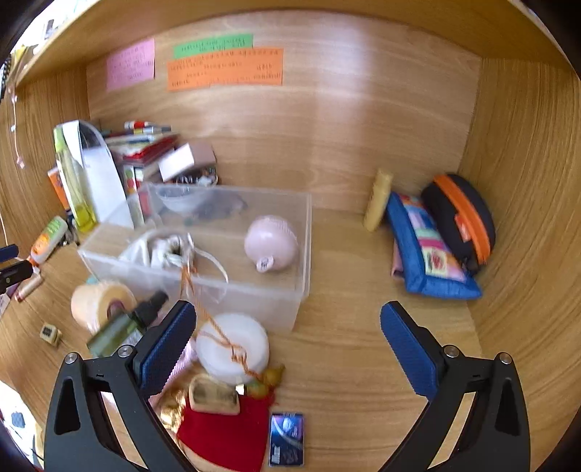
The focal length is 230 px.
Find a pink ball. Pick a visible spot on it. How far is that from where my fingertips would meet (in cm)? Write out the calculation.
Where the fingertips would meet: at (288, 303), depth ~ 12.9 cm
Pink ball: at (271, 244), depth ~ 24.7 cm
Ahead = object depth - fingertip depth = 24.7 - 12.9 = 11.8 cm
Right of the fingertips ~ -1.9 cm
Down from the fingertips ~ -3.3 cm
Total distance = sqrt(ahead**2 + right**2 + down**2) = sqrt(11.8**2 + (-1.9)**2 + (-3.3)**2) = 12.4 cm
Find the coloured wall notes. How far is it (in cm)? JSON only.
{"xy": [225, 69], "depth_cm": 26.7}
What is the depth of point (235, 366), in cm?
15.9
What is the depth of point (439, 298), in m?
0.25
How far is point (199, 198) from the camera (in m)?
0.30
